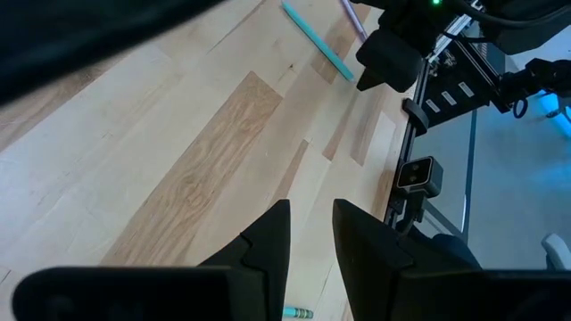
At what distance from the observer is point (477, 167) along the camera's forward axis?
8.499 feet

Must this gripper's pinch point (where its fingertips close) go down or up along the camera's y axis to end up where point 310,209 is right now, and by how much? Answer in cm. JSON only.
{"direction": "down", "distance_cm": 2.9}

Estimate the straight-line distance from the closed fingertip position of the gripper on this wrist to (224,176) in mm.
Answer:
166

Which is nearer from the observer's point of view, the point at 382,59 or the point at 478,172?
the point at 382,59

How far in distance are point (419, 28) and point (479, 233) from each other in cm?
248.3

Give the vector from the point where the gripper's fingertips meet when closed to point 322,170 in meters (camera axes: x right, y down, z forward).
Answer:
(0.029, -0.011, 0.217)

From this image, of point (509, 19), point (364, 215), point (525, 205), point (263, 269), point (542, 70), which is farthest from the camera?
point (525, 205)

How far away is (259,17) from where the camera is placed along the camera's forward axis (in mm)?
347

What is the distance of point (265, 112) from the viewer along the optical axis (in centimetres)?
30.8

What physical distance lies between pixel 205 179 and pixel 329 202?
138 millimetres

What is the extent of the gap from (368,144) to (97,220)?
0.309m

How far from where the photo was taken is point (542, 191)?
320.4 cm

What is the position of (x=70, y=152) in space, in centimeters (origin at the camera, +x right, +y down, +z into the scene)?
(-15.5, -0.8, 20.3)

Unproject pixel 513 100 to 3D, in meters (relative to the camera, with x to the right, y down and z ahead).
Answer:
(0.530, -0.149, 0.671)

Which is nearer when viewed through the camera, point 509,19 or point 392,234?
point 392,234

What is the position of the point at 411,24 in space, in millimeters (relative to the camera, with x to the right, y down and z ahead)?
(128, -143, 295)

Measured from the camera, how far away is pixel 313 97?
356 mm

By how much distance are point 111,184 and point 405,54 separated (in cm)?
27.8

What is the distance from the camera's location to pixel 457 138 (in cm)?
254.3

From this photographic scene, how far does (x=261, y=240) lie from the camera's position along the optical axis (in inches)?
2.80

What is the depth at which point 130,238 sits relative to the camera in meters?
0.207

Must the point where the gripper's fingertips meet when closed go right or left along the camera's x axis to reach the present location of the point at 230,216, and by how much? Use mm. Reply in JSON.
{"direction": "left", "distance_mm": 60}

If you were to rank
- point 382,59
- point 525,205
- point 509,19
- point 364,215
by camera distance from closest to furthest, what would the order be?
point 364,215, point 509,19, point 382,59, point 525,205

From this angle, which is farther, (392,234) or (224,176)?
(224,176)

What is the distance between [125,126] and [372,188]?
0.278 meters

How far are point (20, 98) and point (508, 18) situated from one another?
359 mm

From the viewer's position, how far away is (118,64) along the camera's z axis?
9.47 inches
